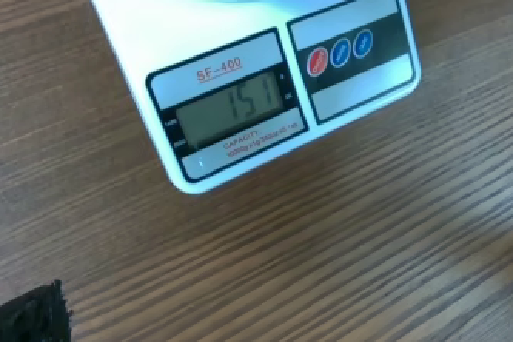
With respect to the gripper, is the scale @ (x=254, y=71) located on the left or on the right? Left
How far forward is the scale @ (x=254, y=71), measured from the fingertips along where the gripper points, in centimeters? Roughly 16.2 cm
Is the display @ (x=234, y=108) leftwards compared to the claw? Yes
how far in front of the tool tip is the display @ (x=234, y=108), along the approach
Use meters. Roughly 0.154 m
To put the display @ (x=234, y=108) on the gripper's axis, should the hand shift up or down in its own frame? Down
